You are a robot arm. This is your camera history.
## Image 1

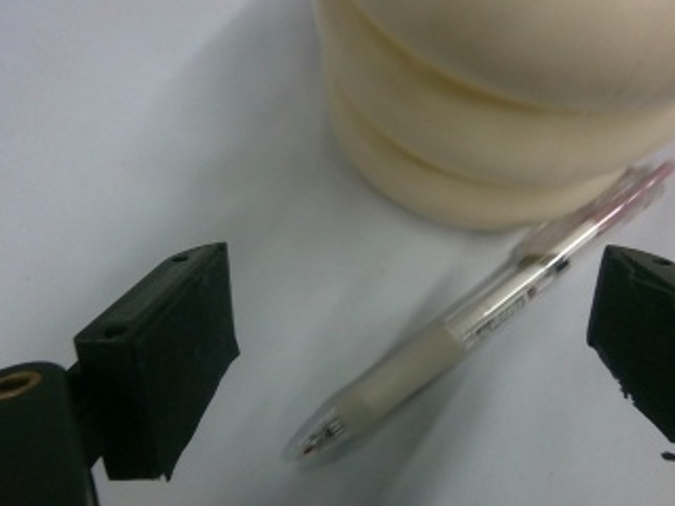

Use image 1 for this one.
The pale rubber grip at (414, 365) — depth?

12.7cm.

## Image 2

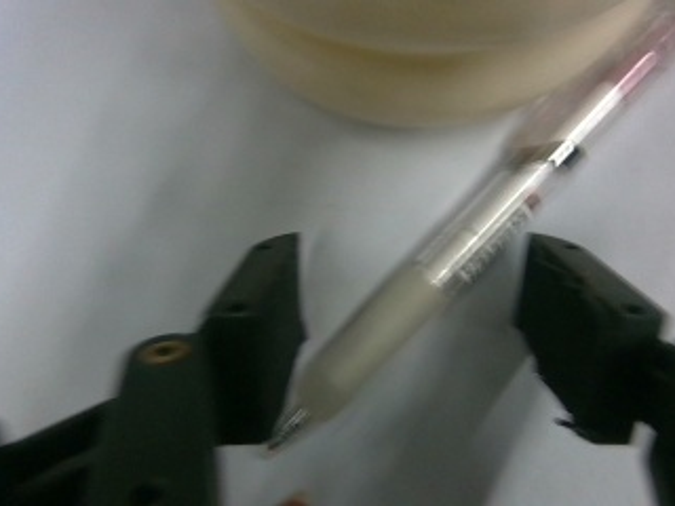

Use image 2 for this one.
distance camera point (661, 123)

10.1cm.

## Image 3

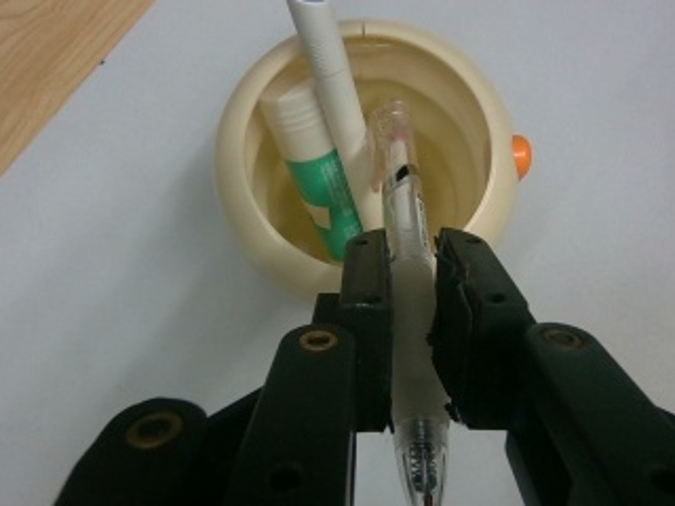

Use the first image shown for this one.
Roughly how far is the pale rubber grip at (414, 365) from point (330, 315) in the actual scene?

3.0cm.

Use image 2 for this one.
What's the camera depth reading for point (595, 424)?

6.9cm.

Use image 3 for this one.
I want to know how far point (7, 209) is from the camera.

24.3cm.

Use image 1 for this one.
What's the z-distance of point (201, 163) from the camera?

15.6cm.

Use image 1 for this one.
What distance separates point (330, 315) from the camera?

14.1cm.

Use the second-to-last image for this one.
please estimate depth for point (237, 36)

11.4cm.

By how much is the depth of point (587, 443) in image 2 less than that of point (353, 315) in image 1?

4.1cm.

